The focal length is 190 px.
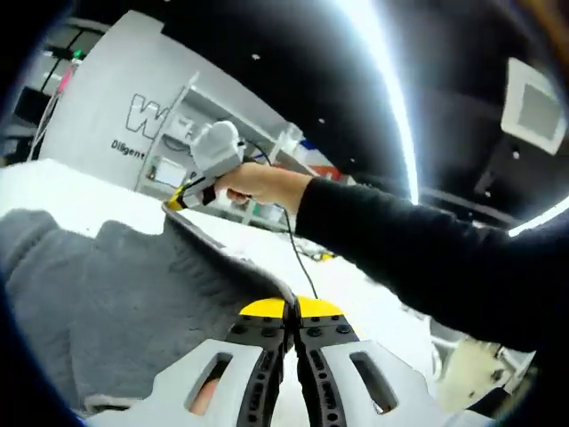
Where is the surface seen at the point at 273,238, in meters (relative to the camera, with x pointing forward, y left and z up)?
(1.169, 0.088, -0.160)

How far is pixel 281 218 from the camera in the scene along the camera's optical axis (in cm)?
342.3

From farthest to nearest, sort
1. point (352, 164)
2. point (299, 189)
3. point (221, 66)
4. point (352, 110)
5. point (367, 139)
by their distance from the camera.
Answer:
point (352, 164)
point (367, 139)
point (352, 110)
point (221, 66)
point (299, 189)

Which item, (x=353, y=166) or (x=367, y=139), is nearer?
(x=367, y=139)

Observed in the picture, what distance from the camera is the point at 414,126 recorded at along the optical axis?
2.290m

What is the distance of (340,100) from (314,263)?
8.409ft

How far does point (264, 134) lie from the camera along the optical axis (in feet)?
7.752

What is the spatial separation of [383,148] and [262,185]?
3713 millimetres

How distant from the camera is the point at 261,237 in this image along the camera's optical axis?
1.045m

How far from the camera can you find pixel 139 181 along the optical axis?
147.8 cm

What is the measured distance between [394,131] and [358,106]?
78.3 centimetres

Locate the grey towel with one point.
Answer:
(133, 294)

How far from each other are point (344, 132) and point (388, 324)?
342.6cm

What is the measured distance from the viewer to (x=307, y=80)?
219.8 centimetres

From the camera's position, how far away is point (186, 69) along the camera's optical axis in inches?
69.49

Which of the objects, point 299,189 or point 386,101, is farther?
point 386,101

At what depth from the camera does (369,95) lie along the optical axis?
2.102 m

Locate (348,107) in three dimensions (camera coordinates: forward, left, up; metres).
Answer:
(2.509, -0.942, 1.647)
